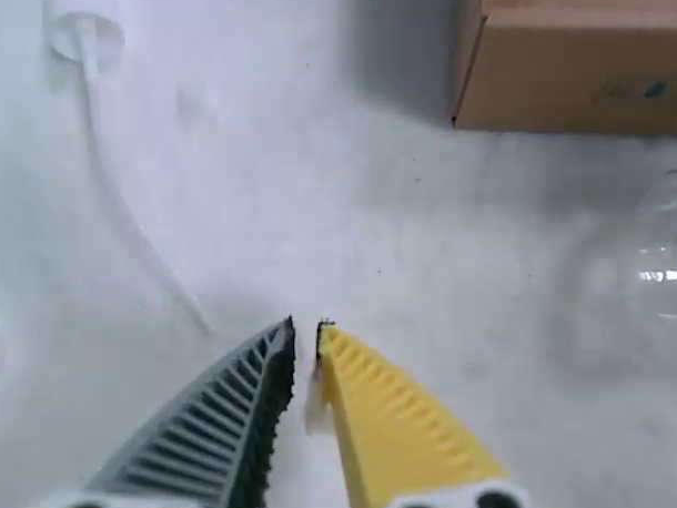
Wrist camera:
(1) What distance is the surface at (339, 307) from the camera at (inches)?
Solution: Around 6.4 in.
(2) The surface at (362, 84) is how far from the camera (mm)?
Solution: Roughly 184 mm.
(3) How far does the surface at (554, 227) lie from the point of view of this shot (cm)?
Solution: It's 16.5 cm away.
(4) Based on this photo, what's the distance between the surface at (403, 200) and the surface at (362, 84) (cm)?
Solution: About 4.7 cm.
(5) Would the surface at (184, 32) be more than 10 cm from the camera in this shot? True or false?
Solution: true
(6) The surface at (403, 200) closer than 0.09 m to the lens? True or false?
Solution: false
